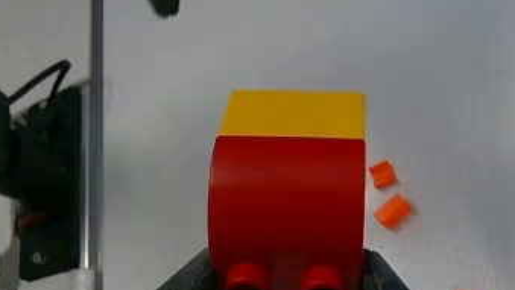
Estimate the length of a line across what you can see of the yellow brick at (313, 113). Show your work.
Real size ≈ 3.1 cm
Opposite edges: (227, 112), (364, 115)
Size in the image = √((364 - 227)² + (115 - 112)²) = 137 px
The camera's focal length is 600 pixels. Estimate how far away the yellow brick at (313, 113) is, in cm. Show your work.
Distance = focal length × real size / size in the image = 600 × 3.1 / 137 = 13.6 cm
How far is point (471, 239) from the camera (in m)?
0.407
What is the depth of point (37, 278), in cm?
56.9
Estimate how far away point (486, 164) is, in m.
0.418
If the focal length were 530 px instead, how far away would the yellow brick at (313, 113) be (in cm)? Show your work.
Distance = focal length × real size / size in the image = 530 × 3.1 / 137 = 12.0 cm
